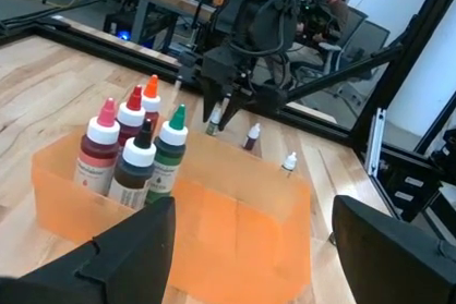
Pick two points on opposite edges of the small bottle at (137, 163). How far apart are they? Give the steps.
Real size ≈ 3.1 cm
Opposite edges: (120, 158), (153, 168)
Size in pixels = √((153 - 120)² + (168 - 158)²) = 34 px
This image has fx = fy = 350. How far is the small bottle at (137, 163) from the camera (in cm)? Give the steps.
Depth = focal length × real size / size in pixels = 350 × 3.1 / 34 = 31.9 cm
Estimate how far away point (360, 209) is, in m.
0.092
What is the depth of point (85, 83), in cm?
64.3
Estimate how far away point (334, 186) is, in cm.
63.1
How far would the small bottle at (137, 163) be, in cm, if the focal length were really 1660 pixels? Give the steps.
Depth = focal length × real size / size in pixels = 1660 × 3.1 / 34 = 151.4 cm
